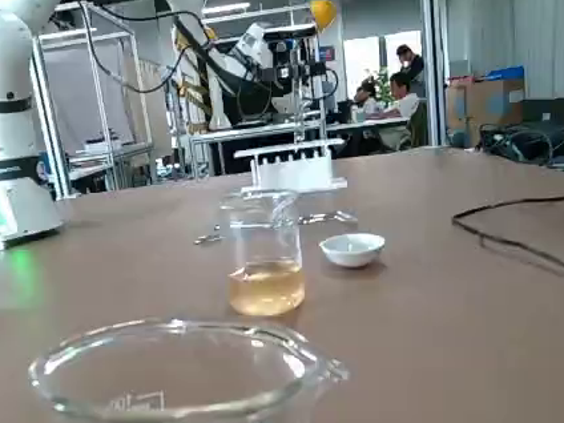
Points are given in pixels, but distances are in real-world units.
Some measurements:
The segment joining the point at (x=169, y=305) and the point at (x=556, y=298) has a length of 13 in.
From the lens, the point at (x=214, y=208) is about 40 in away.
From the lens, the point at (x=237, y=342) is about 7 in away.
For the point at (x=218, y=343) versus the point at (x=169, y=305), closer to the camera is the point at (x=218, y=343).
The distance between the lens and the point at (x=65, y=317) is 19 in.
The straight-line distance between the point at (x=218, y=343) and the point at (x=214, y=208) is 34 in.
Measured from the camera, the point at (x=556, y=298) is 17 in away.
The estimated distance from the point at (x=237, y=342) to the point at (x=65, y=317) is 15 in.
